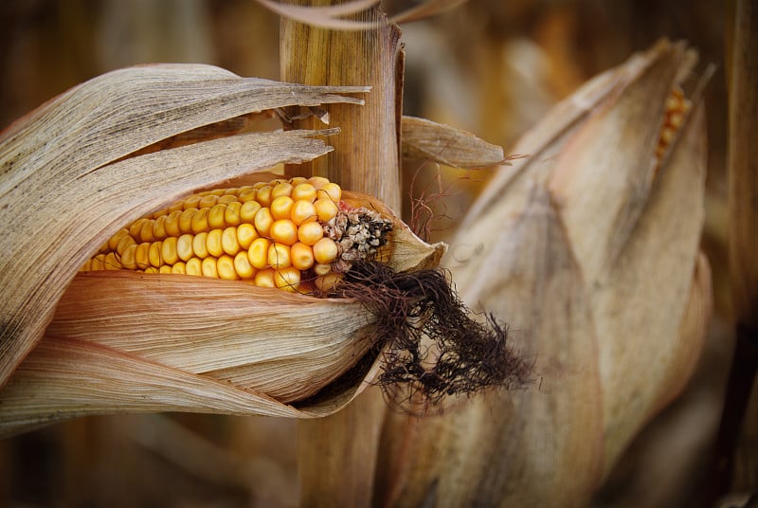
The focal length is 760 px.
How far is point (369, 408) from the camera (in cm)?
31.3
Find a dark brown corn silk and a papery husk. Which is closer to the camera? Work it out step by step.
Dark brown corn silk: at (431, 336), depth ~ 25.7 cm
Papery husk: at (446, 145), depth ~ 29.5 cm
Depths: 25.7 < 29.5
Closer to the camera: dark brown corn silk
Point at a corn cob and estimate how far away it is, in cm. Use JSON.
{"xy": [252, 236], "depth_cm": 24.0}
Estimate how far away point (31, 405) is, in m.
0.268
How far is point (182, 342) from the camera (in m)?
0.249
